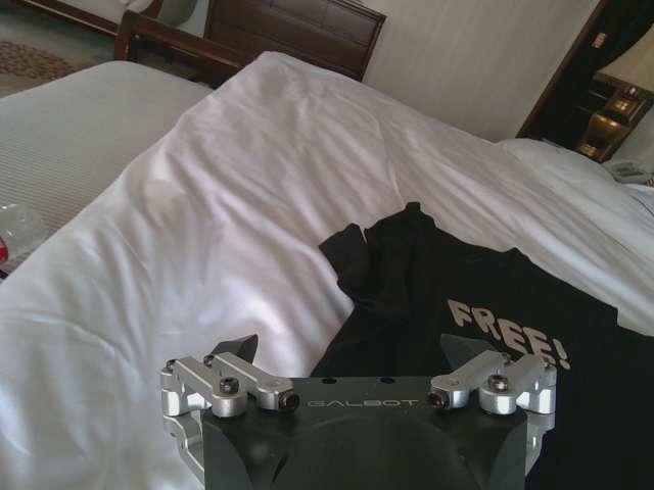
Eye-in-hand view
[request] Not the pixel distance, the real one: how far is the point at (600, 90) from the point at (106, 41)? Tell me briefly.
[reply] Roughly 3817 mm.
[request] Give me the depth of the point at (539, 475). Tell me briefly.
[reply] I'd say 332 mm.
[request] If I drew a straight line from the point at (539, 475) to the point at (336, 223), how long would it be? Tell me briefly.
[reply] About 380 mm apart.
[request] From where this photo was taken, how far away is the point at (88, 222)? Tell me briefly.
[reply] The point at (88, 222) sits about 383 mm away.
[request] Okay, how far behind the point at (74, 333) does the point at (336, 223) sit? Tell me briefly.
[reply] It's 307 mm deeper.
[request] Which object, the point at (106, 41) or the point at (224, 209), has more distance to the camera? Tell me briefly.
[reply] the point at (106, 41)
[request] What is the Euclidean distance between the point at (224, 209) and the point at (74, 333)? Tell me briefly.
[reply] I get 250 mm.
